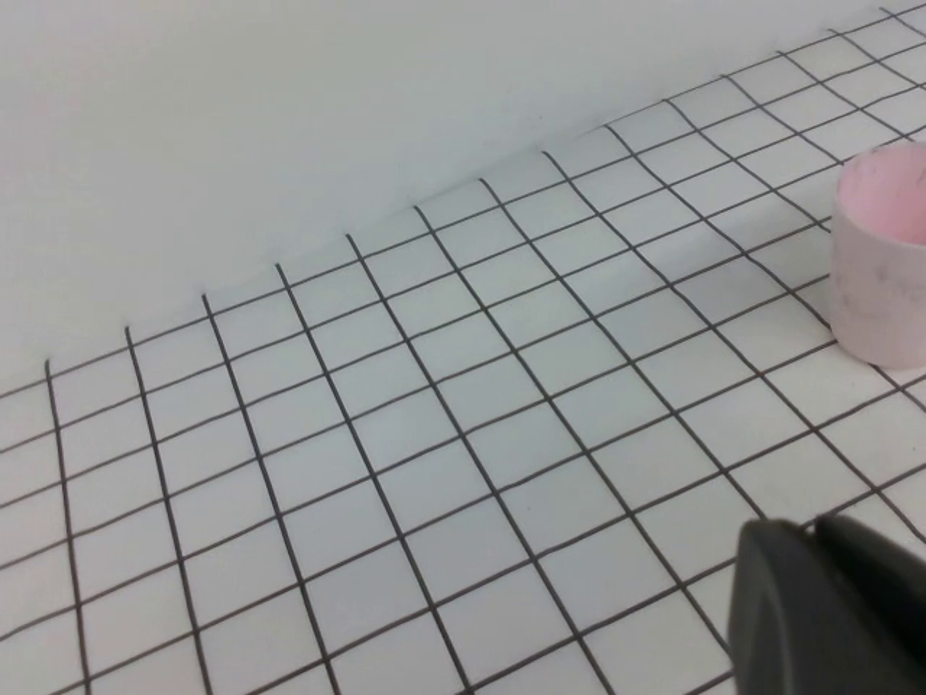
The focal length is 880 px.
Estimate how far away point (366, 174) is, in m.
0.58
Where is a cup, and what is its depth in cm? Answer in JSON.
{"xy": [878, 216], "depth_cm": 48.3}
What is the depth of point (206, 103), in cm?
50.2
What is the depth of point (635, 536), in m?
0.42
